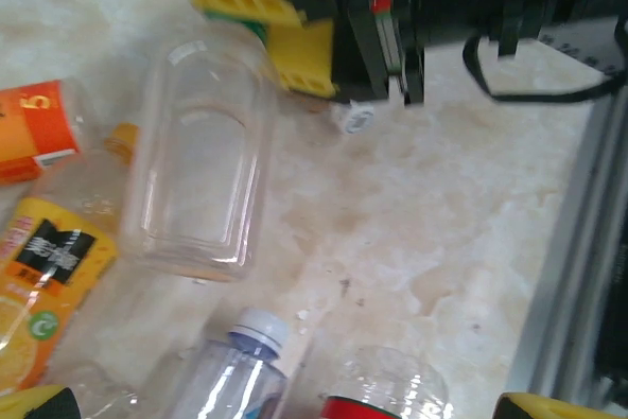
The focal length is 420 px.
> Would it be wrong to say the gripper is to the left of the orange-label bottle located at x=11, y=133 in the wrist camera image?
Yes
> Suppose the arm on whichever side of the frame is closer handles the orange-juice bottle located at x=9, y=317. Is that the left-side arm?
Yes
